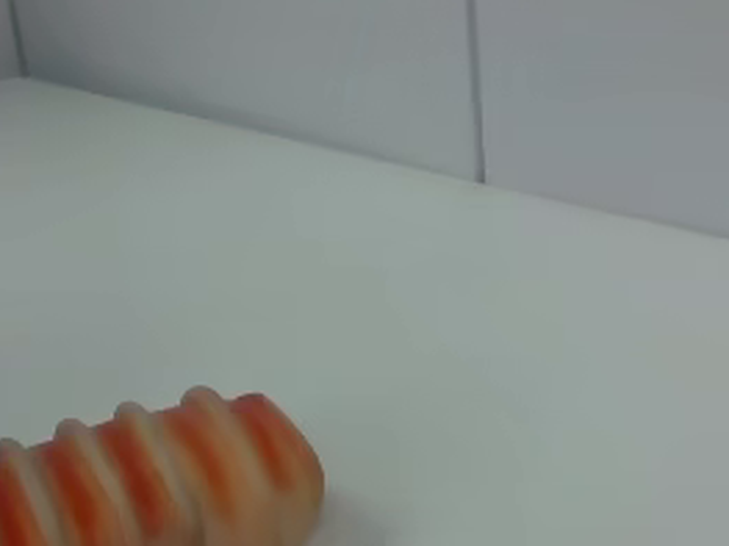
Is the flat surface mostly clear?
Yes, mostly clear
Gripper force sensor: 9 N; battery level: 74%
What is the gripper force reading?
9 N
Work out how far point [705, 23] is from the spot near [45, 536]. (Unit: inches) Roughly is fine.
13 inches.
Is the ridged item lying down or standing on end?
Lying down
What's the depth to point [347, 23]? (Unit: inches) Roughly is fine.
30 inches.
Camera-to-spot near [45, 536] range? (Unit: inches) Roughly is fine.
16 inches.
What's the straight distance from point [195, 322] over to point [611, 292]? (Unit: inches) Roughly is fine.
6 inches.
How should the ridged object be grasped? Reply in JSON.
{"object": "ridged object", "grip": "across its narrow width", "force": "gentle", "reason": "it may be soft"}
